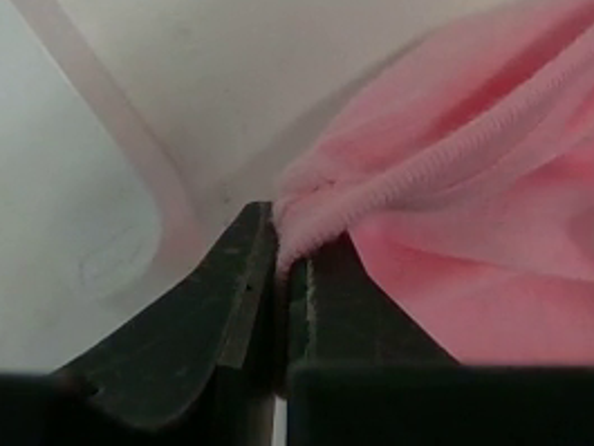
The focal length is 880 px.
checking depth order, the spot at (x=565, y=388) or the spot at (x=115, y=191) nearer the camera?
spot at (x=565, y=388)
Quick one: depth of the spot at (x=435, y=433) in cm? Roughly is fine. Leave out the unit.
3
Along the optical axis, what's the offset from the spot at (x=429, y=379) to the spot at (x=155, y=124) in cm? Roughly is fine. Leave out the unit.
18
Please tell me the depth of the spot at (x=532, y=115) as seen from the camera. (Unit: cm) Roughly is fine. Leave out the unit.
15
